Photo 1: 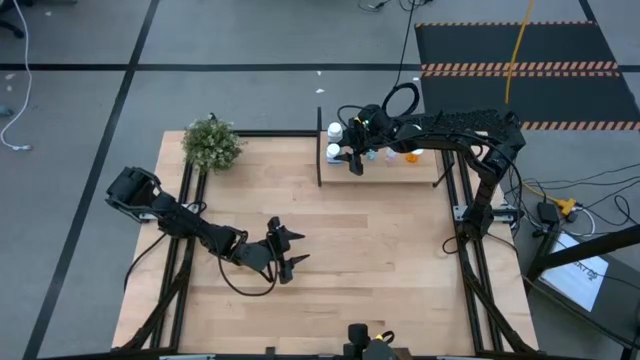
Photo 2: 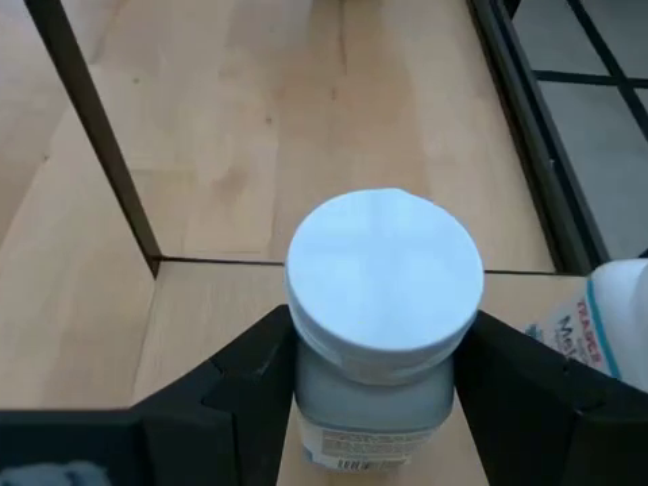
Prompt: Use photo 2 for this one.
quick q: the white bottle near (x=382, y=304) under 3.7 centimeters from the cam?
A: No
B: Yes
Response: A

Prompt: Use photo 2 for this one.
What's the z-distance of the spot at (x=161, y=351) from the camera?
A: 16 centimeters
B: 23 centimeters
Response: A

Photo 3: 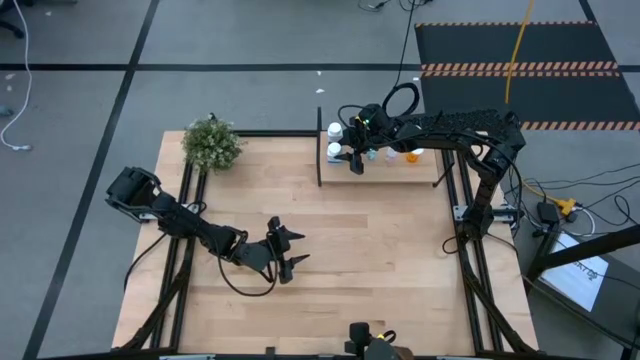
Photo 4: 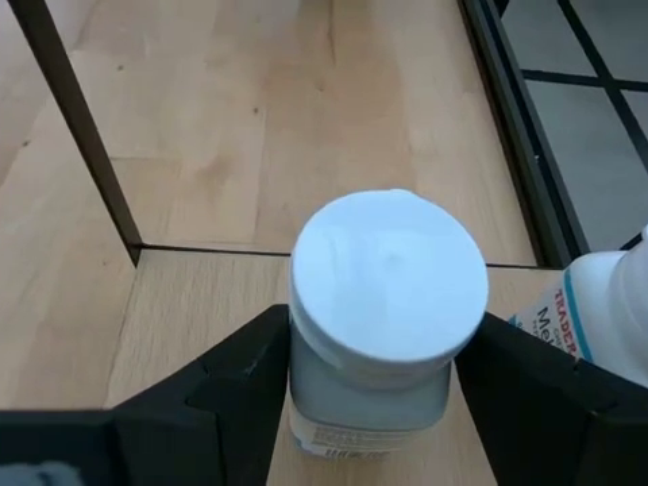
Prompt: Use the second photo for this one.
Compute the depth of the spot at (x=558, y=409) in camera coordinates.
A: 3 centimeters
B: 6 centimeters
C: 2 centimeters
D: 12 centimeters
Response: B

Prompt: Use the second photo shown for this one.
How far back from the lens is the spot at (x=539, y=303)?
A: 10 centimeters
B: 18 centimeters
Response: B

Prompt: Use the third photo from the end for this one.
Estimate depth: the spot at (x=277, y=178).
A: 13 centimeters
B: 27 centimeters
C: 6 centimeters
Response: B

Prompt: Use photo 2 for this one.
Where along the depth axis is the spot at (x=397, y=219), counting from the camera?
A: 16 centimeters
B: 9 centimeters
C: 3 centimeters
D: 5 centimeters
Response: B

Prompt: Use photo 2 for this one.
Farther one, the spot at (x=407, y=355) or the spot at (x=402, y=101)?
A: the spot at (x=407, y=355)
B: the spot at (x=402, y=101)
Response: B

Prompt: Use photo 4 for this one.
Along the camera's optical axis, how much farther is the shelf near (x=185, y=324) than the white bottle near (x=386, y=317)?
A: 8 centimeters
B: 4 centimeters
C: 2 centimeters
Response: A

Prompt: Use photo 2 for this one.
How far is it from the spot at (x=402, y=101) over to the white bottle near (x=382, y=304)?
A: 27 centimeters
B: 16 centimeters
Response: A

